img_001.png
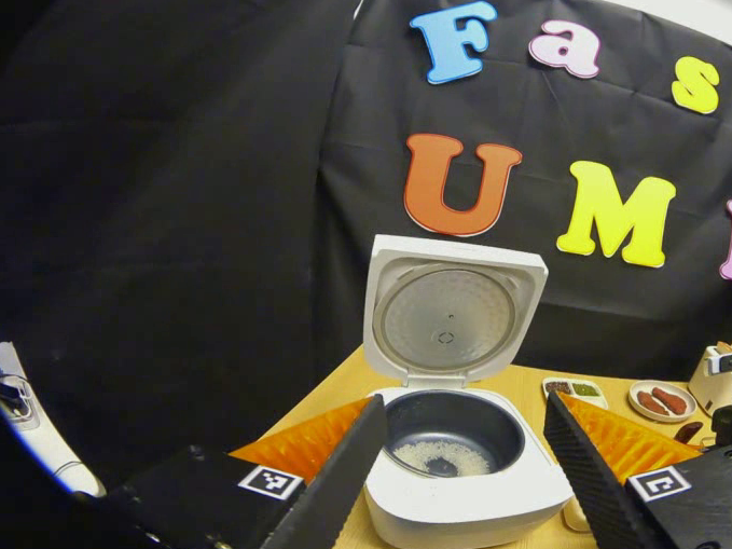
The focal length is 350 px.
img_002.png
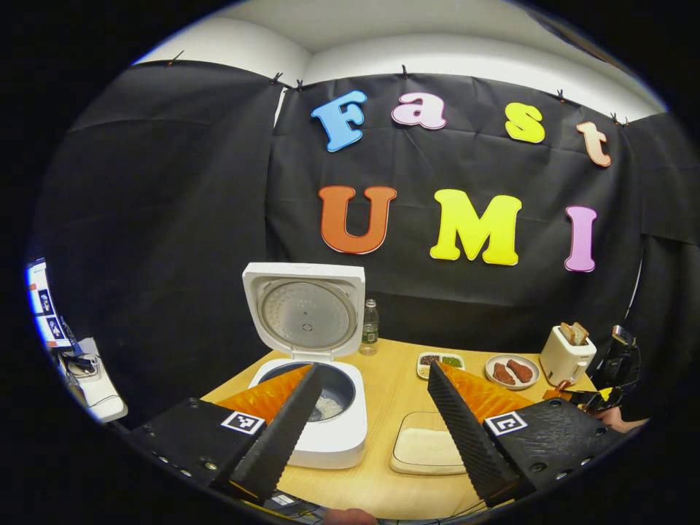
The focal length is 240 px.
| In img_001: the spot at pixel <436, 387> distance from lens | 21.5 in. |
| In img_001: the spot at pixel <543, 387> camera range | 28.8 in. |
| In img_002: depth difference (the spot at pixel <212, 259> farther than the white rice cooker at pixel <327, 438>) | 23.4 in. |
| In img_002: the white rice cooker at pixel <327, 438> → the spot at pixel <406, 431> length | 9.7 in. |
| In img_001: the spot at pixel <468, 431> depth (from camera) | 20.3 in. |
